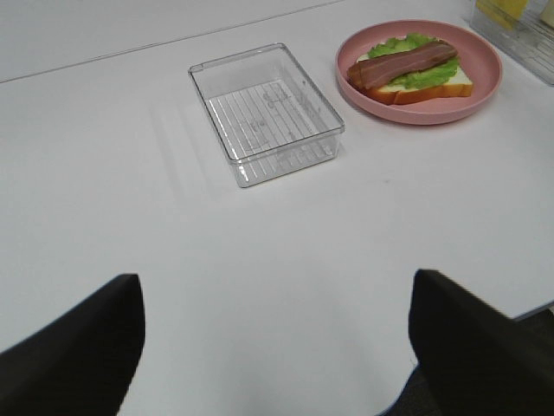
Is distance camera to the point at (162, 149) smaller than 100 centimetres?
yes

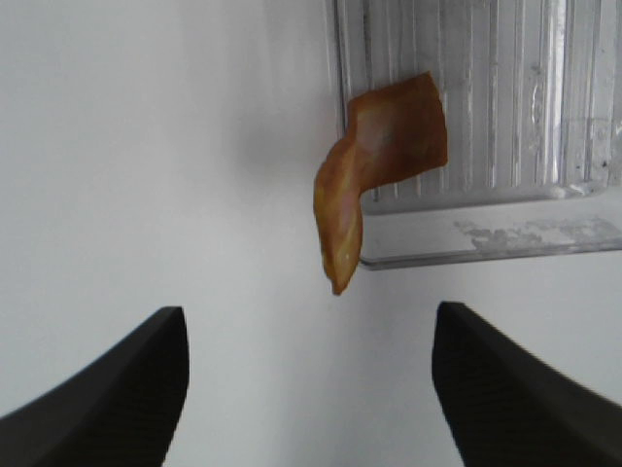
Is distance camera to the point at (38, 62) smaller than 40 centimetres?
yes

